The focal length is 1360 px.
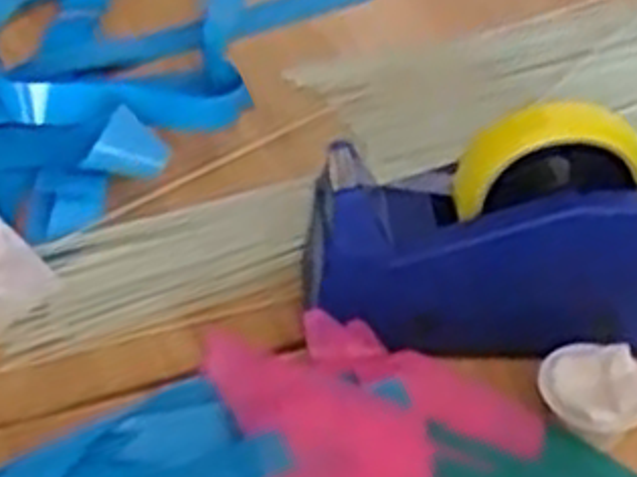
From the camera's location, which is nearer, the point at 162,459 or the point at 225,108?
the point at 162,459

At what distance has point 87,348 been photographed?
71.4cm

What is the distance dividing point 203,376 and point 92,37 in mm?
364

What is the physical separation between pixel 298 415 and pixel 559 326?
144mm

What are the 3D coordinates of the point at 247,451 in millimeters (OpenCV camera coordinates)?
(-34, 101, 645)

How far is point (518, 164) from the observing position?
0.669 metres

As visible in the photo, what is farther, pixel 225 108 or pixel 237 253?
pixel 225 108

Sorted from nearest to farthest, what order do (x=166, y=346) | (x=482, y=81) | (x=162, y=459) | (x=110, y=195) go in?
1. (x=162, y=459)
2. (x=166, y=346)
3. (x=110, y=195)
4. (x=482, y=81)

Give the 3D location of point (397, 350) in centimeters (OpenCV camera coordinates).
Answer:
(4.0, 5.7, 69.9)

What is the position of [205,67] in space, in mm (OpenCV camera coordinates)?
(-77, -116, 923)

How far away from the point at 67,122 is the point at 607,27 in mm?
398

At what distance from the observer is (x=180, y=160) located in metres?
0.819

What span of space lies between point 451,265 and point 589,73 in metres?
0.317

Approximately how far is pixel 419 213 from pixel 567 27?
1.182ft

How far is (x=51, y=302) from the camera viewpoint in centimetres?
72.2

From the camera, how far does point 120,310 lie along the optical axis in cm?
72.9

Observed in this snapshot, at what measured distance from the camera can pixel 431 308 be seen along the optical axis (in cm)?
68.7

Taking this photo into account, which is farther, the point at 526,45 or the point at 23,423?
the point at 526,45

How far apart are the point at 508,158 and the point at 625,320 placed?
10.3 cm

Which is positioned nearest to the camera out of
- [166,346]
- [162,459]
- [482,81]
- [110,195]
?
[162,459]

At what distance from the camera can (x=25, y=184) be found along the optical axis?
80.1cm

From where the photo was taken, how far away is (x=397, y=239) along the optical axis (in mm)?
681

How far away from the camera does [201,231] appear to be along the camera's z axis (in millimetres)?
777
